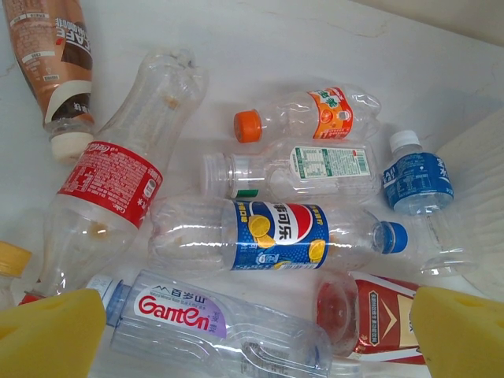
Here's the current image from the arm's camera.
How far does the hand have to reach forward to get level with the blue-labelled bottle located at (x=417, y=185)? 20.5 cm
Looking at the gripper, is the blue-labelled bottle located at (x=417, y=185) off to its left or its right? right
